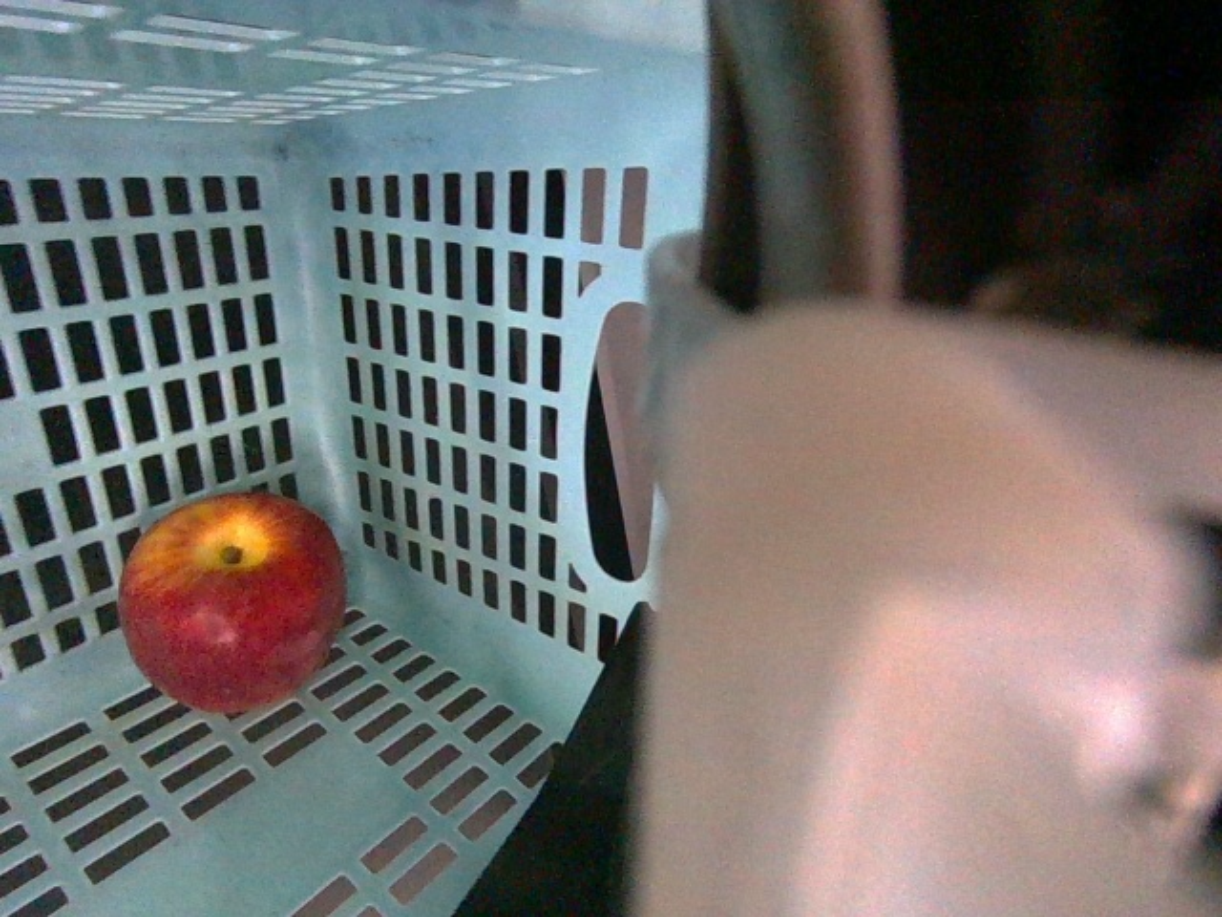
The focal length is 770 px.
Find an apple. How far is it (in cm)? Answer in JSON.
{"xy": [235, 602], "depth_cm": 26.7}
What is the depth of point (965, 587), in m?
0.088
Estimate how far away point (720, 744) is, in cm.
8.9
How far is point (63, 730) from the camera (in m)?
0.282
